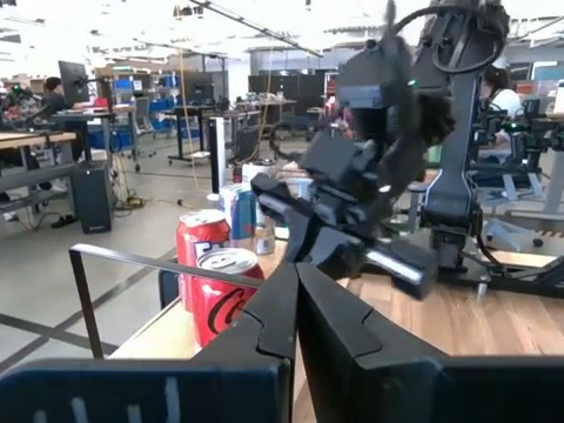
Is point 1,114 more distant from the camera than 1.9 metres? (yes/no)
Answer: Yes
